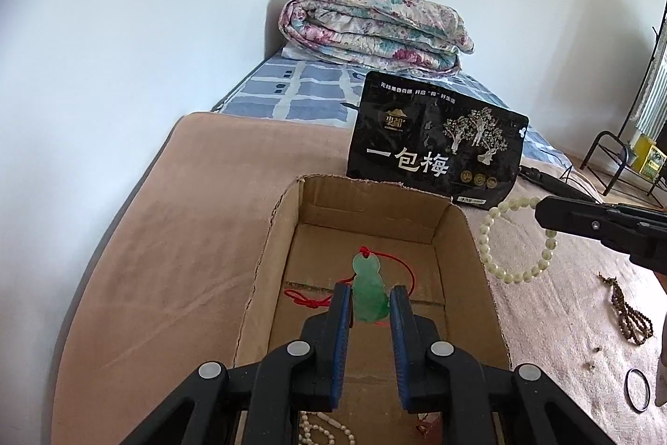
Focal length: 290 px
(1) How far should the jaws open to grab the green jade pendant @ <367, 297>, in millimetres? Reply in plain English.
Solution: Width-wise, the green jade pendant @ <367, 297> comes in at 14 mm.
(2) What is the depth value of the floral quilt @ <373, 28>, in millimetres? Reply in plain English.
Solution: The range from the camera to the floral quilt @ <373, 28> is 885 mm.
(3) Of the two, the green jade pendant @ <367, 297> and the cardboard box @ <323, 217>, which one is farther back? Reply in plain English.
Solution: Ranking the green jade pendant @ <367, 297> and the cardboard box @ <323, 217> by depth, the farther comes out as the cardboard box.
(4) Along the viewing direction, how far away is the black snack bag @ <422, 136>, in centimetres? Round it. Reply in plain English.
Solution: From the lens, the black snack bag @ <422, 136> is about 35 cm away.
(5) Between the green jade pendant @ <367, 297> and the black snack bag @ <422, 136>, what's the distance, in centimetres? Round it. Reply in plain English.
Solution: The actual distance between the green jade pendant @ <367, 297> and the black snack bag @ <422, 136> is close to 28 cm.
